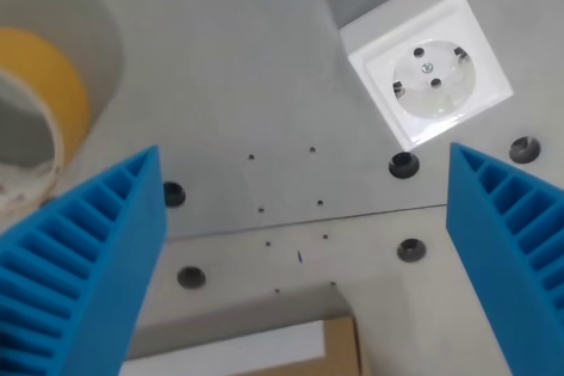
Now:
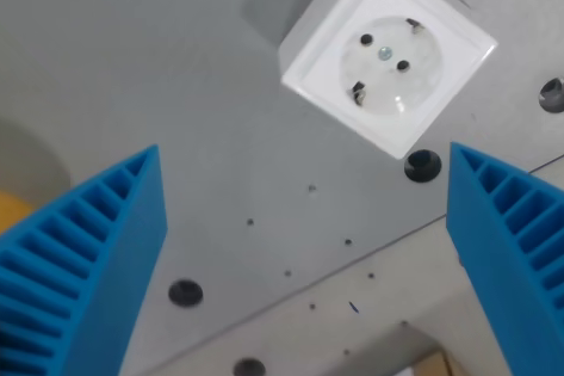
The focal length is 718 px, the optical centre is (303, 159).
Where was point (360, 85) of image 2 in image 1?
[399, 84]
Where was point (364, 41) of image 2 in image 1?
[416, 52]
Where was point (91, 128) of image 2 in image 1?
[161, 30]
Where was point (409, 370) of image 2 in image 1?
[320, 323]
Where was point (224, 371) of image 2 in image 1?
[171, 271]
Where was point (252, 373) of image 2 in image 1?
[192, 280]
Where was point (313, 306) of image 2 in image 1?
[268, 244]
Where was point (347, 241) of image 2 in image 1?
[319, 202]
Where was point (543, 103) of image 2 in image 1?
[510, 152]
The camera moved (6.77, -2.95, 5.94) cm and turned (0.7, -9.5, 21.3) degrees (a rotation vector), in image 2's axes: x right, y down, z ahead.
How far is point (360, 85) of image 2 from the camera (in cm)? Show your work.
Same point in image 1: (399, 84)
Lens distortion: small
Without the rotation = (399, 84) rotated by (-0.7, 9.5, -21.3) degrees = (487, 37)
Parallax in x = 487 - 360 = 127 px
Pixels from centre = 487 - 303 = 184 px
Depth = (focal length × move right - pixels from centre × move ahead) / parallax = (718 × 6.77 - 184 × 5.94) / 127 = (4860.86 - 1092.96) / 127 = 3767.9 / 127 = 29.7 cm
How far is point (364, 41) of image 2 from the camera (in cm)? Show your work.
Same point in image 1: (416, 52)
Lens distortion: small
Without the rotation = (416, 52) rotated by (-0.7, 9.5, -21.3) degrees = (492, 0)
Parallax in x = 492 - 364 = 128 px
Pixels from centre = 492 - 303 = 189 px
Depth = (focal length × move right - pixels from centre × move ahead) / parallax = (718 × 6.77 - 189 × 5.94) / 128 = (4860.86 - 1122.66) / 128 = 3738.2 / 128 = 29.2 cm
